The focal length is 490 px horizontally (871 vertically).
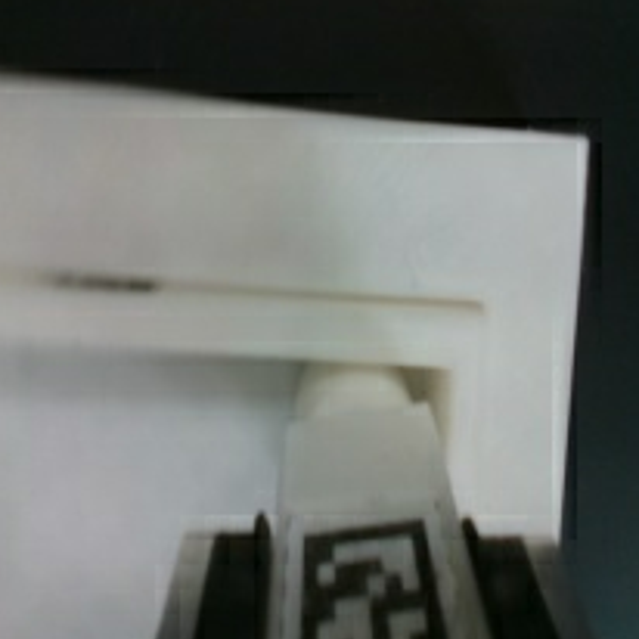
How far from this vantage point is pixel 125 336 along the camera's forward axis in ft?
0.342

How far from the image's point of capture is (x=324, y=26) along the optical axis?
125 millimetres

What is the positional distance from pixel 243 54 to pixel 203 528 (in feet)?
0.242

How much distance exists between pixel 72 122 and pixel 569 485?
0.137 meters

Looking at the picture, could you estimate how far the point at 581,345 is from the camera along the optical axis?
0.446ft

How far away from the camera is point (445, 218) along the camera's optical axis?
102mm

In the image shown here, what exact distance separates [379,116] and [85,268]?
7.3cm

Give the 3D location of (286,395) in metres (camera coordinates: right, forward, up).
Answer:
(-0.009, 0.135, -0.012)

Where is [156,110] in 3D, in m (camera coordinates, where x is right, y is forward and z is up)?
(-0.032, 0.098, 0.023)

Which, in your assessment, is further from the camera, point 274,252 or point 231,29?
point 231,29

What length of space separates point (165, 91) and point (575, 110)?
107 millimetres

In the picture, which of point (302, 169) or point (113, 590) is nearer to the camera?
point (302, 169)

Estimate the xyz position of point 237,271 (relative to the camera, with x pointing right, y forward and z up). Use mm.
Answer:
(-17, 103, 6)

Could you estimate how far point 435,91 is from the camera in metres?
0.127

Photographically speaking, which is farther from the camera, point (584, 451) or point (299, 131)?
point (584, 451)

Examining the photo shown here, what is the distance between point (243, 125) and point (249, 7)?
3.4cm

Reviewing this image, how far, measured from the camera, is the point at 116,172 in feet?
0.326

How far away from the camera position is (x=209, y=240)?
0.102 m

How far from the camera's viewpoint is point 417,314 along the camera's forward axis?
105 millimetres

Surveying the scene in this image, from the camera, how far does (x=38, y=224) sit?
101 mm

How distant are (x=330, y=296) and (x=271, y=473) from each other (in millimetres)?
46
